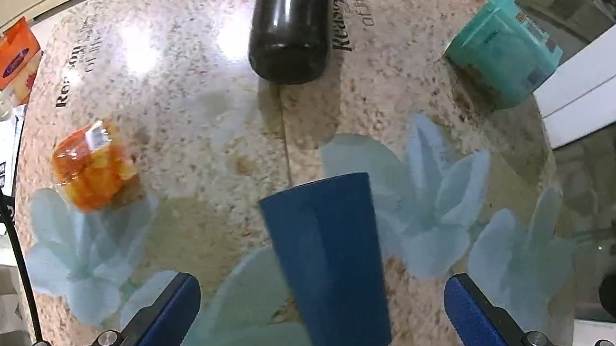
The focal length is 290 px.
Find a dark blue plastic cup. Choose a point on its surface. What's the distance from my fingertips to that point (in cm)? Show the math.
Where the fingertips would meet: pixel (326, 269), depth ≈ 13.1 cm
Dark blue plastic cup: pixel (331, 262), depth ≈ 16.5 cm
Forward = object depth - fingertip depth = 16.5 - 13.1 = 3.4 cm
Right of the fingertips ≈ 0.3 cm
Down from the fingertips ≈ 0.5 cm
Total distance = sqrt(forward^2 + right^2 + down^2) = sqrt(3.4^2 + 0.3^2 + 0.5^2) = 3.4 cm
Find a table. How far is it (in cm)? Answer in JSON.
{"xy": [166, 67], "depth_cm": 23.8}
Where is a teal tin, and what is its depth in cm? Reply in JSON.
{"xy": [504, 50], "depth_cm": 20.9}
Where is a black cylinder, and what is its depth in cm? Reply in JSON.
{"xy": [293, 19], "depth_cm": 19.3}
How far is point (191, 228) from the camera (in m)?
0.216
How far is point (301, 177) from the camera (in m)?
0.238
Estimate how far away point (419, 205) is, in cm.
24.8
